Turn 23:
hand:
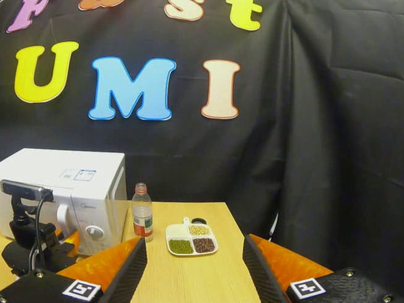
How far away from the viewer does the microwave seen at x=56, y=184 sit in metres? Roughly 0.355 metres.
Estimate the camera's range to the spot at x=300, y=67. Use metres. Roughly 0.750 metres.
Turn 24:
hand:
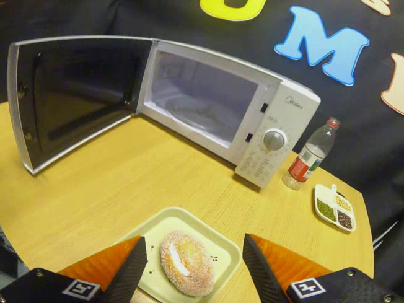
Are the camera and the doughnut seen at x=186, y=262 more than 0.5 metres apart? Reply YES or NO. NO.
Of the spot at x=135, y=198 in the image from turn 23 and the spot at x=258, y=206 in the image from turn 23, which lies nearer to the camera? The spot at x=135, y=198 in the image from turn 23.
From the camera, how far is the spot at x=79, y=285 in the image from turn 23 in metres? Roughly 0.057 metres.
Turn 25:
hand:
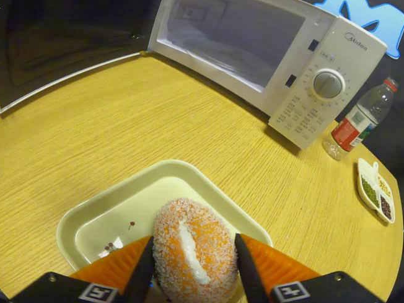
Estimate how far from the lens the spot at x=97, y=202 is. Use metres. Roughly 0.138 metres.
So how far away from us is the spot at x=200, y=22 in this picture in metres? Roughly 0.307 metres.
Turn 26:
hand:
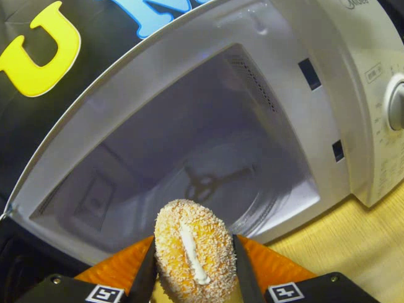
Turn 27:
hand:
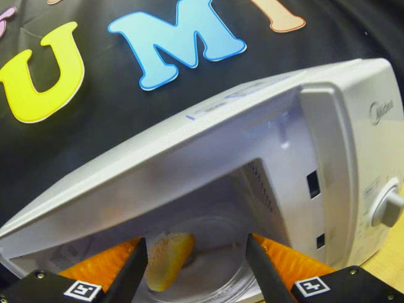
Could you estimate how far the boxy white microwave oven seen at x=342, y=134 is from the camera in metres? Roughly 0.085 metres.
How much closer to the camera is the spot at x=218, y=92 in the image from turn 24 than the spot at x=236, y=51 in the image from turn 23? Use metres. 0.353 metres.
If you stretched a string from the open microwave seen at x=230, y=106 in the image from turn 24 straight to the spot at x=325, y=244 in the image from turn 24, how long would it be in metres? Roughly 0.404 metres.
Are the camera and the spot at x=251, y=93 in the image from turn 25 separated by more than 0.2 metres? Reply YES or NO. YES.
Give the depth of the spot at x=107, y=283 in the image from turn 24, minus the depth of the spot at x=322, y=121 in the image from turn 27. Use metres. -0.023 metres.
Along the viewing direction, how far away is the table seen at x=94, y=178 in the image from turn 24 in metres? Roughly 0.292 metres.
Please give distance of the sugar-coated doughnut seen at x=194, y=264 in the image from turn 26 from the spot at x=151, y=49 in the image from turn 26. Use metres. Roughly 0.133 metres.
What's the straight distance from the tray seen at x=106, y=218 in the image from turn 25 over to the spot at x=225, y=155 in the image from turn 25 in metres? Roughly 0.154 metres.
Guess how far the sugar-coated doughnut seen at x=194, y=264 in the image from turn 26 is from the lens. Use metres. Roughly 0.098 metres.
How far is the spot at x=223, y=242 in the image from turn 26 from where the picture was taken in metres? Roughly 0.112 metres.
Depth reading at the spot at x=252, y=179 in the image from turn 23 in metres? Roughly 0.887 metres.
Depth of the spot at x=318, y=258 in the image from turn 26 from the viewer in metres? Roughly 0.148 metres.
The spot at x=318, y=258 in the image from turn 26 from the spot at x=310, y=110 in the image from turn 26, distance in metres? Roughly 0.163 metres.
